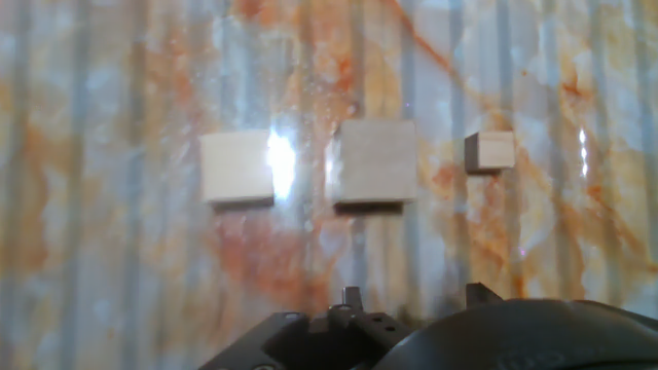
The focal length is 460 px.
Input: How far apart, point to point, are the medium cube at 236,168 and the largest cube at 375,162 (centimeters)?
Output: The estimated distance from the largest cube at 375,162 to the medium cube at 236,168 is 10.1cm.
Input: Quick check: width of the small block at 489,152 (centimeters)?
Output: The physical width of the small block at 489,152 comes out to 4.1cm.
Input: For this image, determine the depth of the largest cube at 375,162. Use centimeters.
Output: The depth of the largest cube at 375,162 is 33.6cm.
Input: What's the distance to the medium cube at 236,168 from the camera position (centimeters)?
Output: The medium cube at 236,168 has a depth from the camera of 33.6cm.
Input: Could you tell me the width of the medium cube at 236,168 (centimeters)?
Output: The breadth of the medium cube at 236,168 is about 5.0cm.
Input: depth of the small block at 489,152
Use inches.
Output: The small block at 489,152 lies at roughly 15.0in from the camera.
